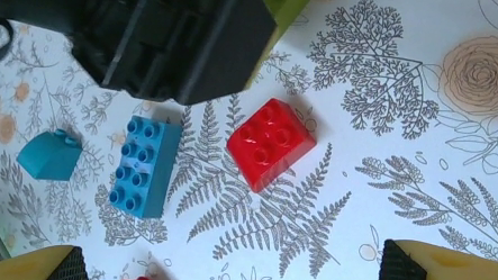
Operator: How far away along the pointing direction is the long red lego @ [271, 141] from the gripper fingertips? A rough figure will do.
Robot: 14 centimeters
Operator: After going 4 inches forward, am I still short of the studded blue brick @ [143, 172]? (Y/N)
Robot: Y
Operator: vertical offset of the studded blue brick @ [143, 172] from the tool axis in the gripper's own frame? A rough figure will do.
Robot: Down: 9 centimeters
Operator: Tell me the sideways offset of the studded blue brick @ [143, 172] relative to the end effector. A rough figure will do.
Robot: Left: 6 centimeters
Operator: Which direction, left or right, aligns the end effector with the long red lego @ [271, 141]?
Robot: Right
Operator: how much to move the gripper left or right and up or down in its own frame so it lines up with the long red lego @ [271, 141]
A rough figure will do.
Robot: Right: 2 centimeters, down: 5 centimeters
